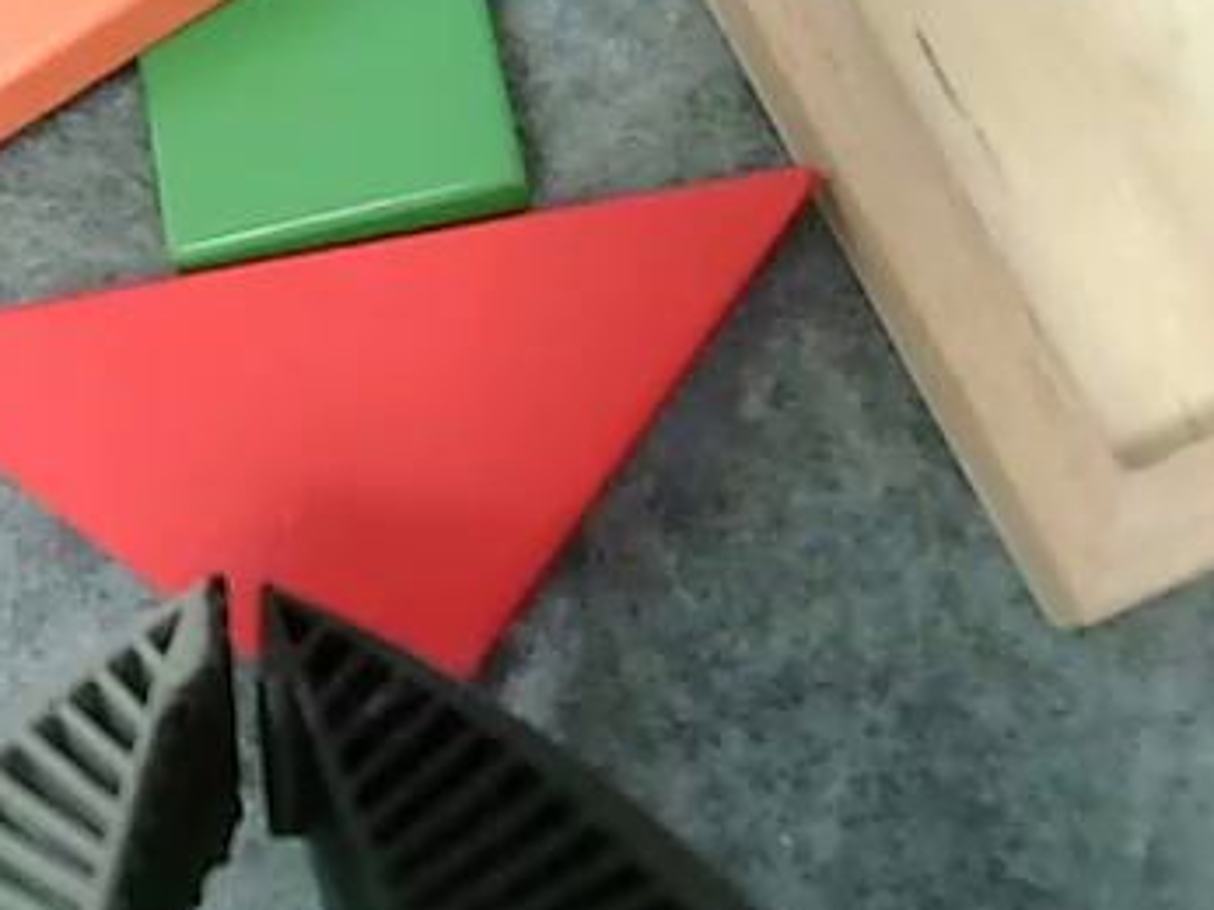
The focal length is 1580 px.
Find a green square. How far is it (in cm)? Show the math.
Pixel: (323, 113)
Endpoints: (147, 105), (490, 37)
Span in the image = sqrt((490 - 147)**2 + (105 - 37)**2) = 350 px
Physical span ~ 3.6 cm
Distance = focal length * physical span / span in the image = 1580 * 3.6 / 350 = 16.3 cm
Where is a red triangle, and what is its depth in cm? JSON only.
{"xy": [379, 428], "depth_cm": 14.9}
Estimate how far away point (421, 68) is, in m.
0.16
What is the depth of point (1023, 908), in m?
0.14
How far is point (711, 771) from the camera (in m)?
0.15
